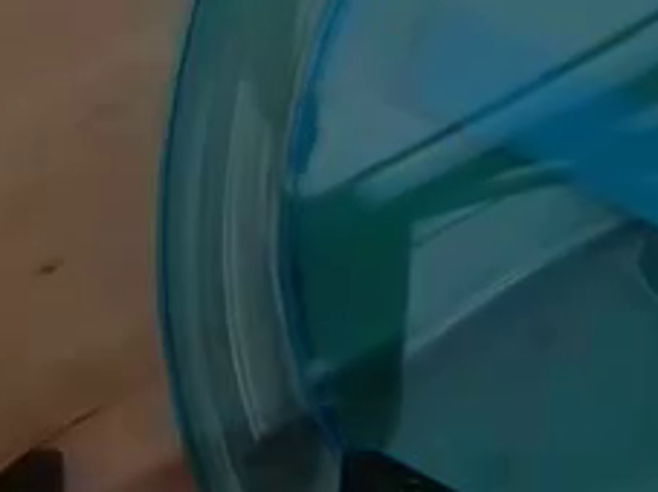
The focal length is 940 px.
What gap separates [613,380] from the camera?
12.8 centimetres

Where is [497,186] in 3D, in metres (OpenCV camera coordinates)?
(0.019, -0.007, 0.116)

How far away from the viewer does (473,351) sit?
0.119m

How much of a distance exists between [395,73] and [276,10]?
0.015 m

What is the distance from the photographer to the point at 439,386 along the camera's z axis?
0.118 metres

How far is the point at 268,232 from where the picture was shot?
10.6 cm

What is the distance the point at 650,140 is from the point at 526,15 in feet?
0.075

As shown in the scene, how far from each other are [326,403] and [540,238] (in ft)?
0.106

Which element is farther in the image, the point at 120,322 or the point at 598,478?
the point at 598,478

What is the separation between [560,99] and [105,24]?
0.053 metres

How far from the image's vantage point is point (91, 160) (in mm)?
98

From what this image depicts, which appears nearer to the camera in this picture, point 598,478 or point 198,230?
point 198,230

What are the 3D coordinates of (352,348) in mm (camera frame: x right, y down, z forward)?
(2, 12, 113)

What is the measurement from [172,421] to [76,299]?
0.060 ft

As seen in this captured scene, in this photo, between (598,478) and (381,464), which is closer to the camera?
(381,464)

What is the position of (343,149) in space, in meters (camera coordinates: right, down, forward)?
(0.001, -0.011, 0.108)

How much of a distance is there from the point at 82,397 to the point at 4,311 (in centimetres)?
1.3

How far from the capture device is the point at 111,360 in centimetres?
10.2

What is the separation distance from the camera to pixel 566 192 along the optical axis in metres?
0.120

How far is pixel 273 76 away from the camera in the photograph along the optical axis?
104 millimetres

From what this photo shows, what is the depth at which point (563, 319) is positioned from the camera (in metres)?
0.123
